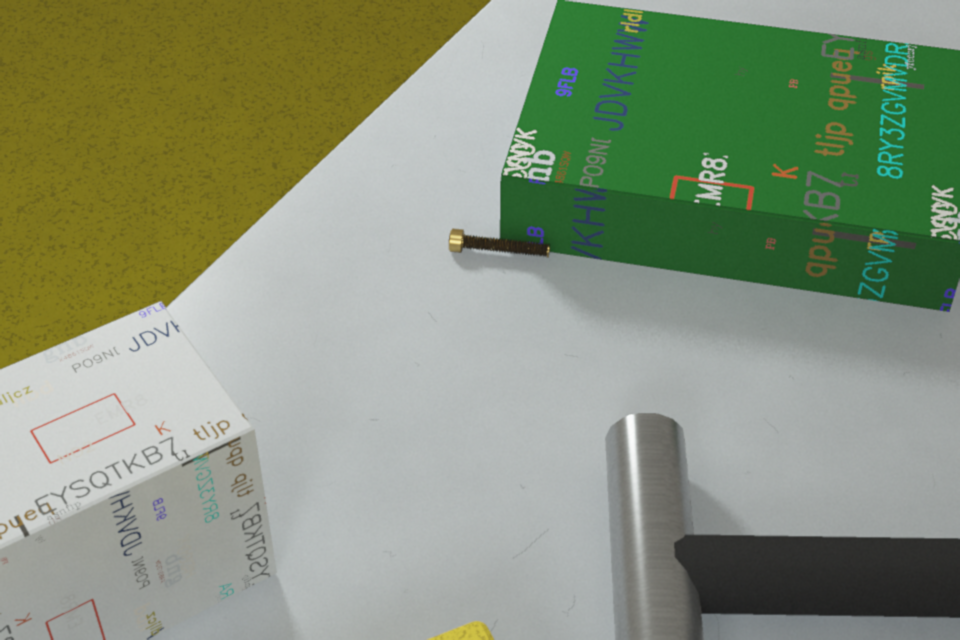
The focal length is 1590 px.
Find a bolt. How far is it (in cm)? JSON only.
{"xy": [494, 244], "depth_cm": 61.4}
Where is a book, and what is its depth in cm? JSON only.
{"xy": [741, 154], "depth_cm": 60.6}
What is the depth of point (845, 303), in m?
0.600
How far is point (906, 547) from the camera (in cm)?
48.9
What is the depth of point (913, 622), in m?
0.500
